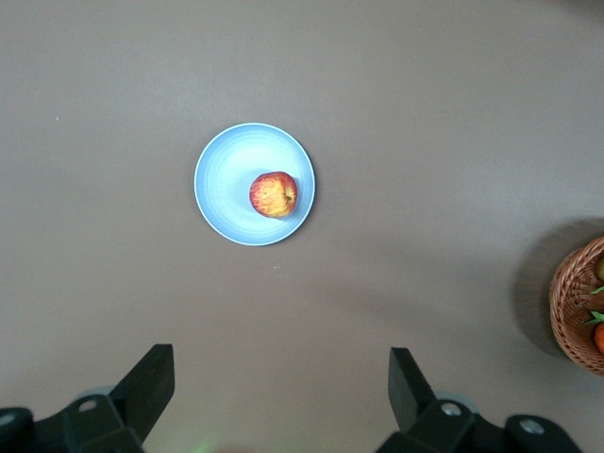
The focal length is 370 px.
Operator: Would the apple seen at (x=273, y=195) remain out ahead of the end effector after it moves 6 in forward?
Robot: yes
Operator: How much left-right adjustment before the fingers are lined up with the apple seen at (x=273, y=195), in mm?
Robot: left 38 mm
